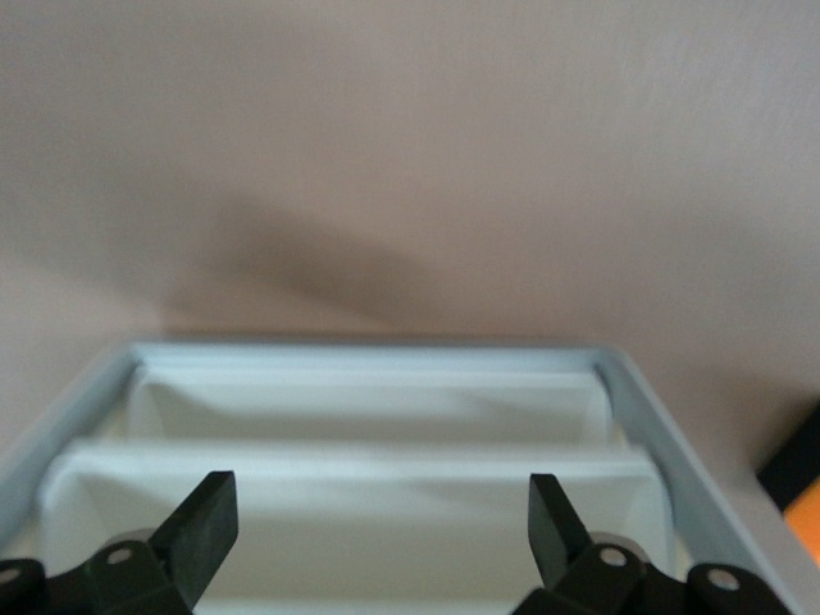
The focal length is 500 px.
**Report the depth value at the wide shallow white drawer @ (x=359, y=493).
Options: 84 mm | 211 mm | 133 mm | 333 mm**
211 mm

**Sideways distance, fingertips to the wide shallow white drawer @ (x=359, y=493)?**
Left 13 mm.

